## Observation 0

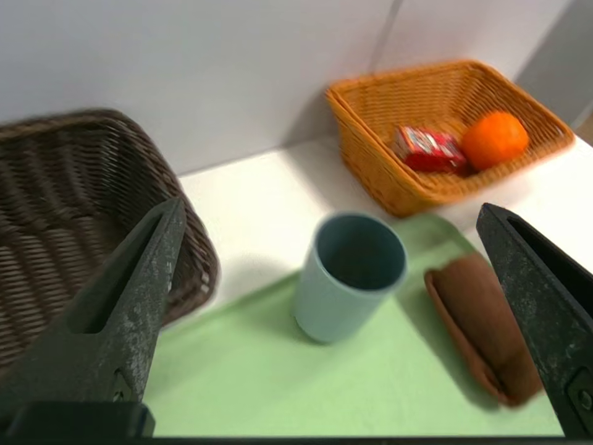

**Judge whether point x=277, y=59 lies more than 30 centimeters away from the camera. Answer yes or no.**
Yes.

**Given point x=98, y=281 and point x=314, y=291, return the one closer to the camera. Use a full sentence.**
Between point x=98, y=281 and point x=314, y=291, the lens is nearest to point x=98, y=281.

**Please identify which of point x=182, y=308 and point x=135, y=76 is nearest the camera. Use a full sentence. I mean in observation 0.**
Measured from the camera, the closer of point x=182, y=308 and point x=135, y=76 is point x=182, y=308.

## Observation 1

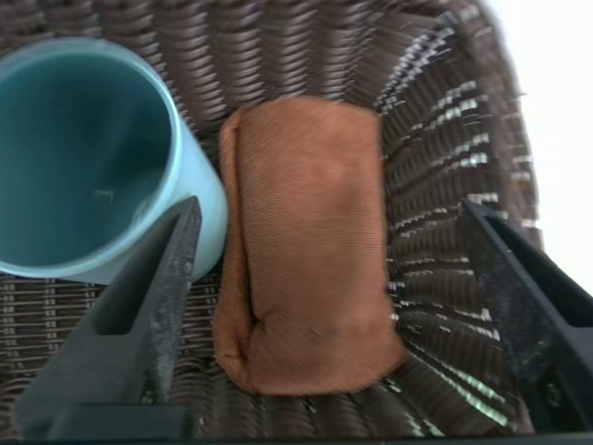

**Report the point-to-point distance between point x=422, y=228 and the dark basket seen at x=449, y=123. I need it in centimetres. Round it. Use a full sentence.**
The direct distance between point x=422, y=228 and the dark basket seen at x=449, y=123 works out to 5 centimeters.

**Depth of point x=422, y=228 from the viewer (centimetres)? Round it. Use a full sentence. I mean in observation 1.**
The z-distance from the camera to point x=422, y=228 is 20 centimeters.

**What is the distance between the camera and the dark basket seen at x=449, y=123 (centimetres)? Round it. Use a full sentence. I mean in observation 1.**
Relative to the camera, the dark basket seen at x=449, y=123 sits at a depth of 18 centimeters.

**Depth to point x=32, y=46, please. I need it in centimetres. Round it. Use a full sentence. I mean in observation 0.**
The depth of point x=32, y=46 is 27 centimeters.

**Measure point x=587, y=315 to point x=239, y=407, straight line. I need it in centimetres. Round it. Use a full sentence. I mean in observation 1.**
Between point x=587, y=315 and point x=239, y=407, the distance is 14 centimeters.

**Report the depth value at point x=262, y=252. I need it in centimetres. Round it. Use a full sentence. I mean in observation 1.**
The estimated depth of point x=262, y=252 from the camera is 20 centimeters.

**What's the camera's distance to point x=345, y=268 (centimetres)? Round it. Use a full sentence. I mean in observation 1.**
The camera depth at point x=345, y=268 is 20 centimeters.

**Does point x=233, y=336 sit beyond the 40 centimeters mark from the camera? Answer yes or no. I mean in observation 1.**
No.

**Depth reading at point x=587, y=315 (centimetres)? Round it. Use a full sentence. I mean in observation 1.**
Looking through the camera, point x=587, y=315 is about 9 centimeters away.

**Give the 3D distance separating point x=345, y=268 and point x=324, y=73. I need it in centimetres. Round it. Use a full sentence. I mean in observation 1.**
The actual distance between point x=345, y=268 and point x=324, y=73 is close to 10 centimeters.

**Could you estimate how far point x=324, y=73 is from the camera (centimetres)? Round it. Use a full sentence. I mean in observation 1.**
The camera sees point x=324, y=73 at a depth of 20 centimeters.

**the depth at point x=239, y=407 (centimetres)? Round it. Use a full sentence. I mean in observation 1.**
Point x=239, y=407 is at a depth of 17 centimeters.

